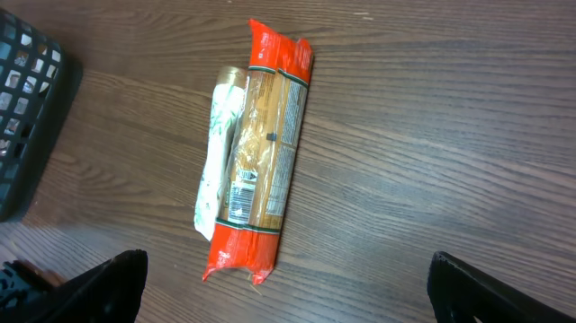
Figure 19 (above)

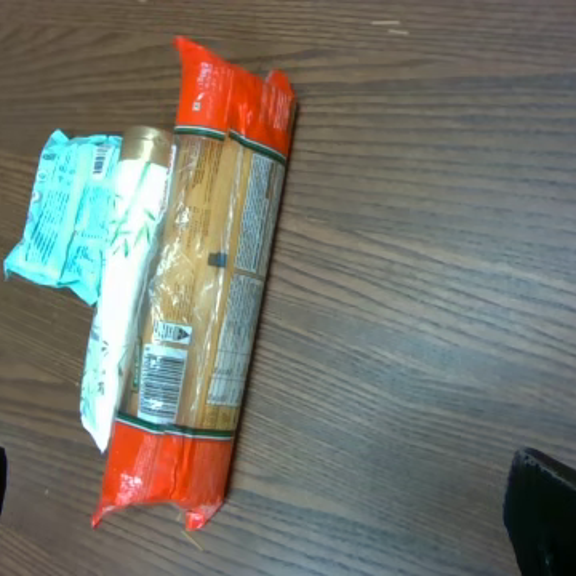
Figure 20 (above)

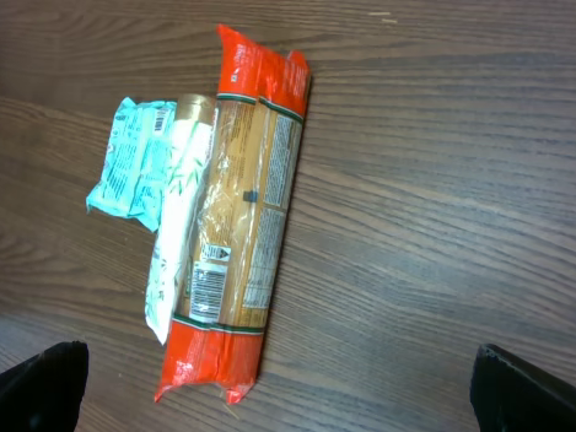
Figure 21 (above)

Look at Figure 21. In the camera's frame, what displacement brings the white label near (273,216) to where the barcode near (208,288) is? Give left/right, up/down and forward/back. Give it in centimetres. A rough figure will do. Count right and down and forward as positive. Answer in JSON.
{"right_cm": -5, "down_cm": 5, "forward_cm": -3}
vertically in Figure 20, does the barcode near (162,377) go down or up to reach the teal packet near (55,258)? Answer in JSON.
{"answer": "up"}
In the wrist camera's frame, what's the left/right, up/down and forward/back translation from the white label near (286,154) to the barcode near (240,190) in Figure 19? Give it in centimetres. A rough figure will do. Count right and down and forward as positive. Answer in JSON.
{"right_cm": -5, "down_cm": 4, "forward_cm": -3}
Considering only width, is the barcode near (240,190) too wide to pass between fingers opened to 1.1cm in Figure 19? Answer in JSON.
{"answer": true}
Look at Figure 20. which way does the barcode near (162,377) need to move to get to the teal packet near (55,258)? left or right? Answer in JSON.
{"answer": "left"}
